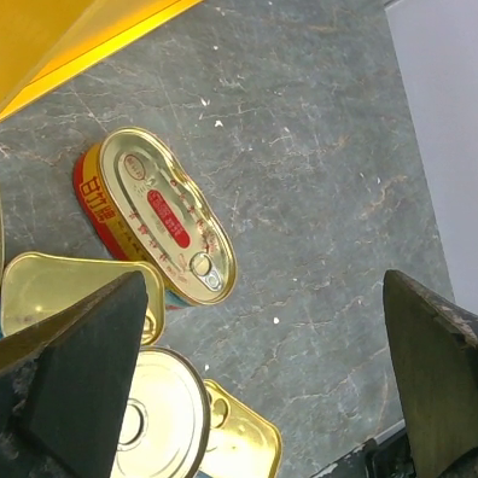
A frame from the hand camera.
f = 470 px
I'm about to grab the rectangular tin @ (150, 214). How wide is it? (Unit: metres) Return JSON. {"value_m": 0.080}
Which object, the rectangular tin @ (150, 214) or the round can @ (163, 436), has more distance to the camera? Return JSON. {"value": "rectangular tin"}
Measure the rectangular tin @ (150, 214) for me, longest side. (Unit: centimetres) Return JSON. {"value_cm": 13.8}
